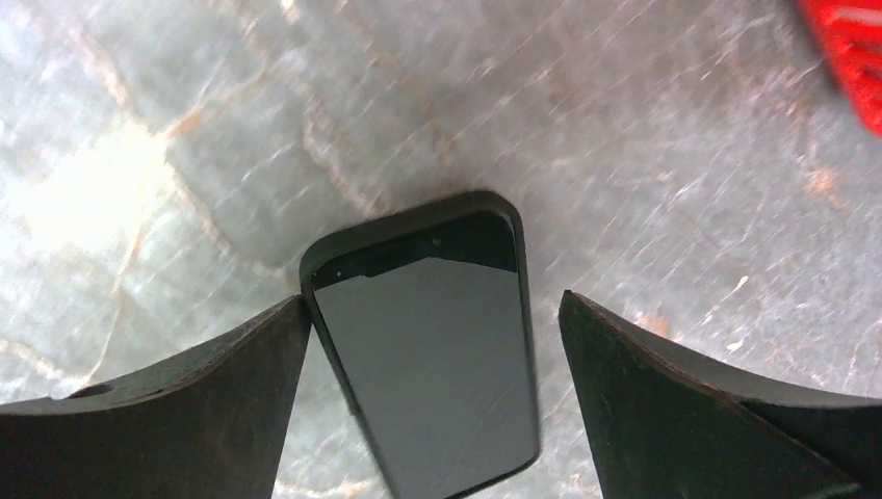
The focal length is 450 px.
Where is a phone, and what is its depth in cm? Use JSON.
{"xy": [414, 278], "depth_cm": 15.0}
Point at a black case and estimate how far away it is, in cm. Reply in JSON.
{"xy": [378, 231], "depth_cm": 14.4}
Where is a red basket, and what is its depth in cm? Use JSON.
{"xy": [844, 21], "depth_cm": 14.0}
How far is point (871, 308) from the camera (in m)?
0.277
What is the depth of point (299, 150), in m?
0.129
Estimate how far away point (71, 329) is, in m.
0.133
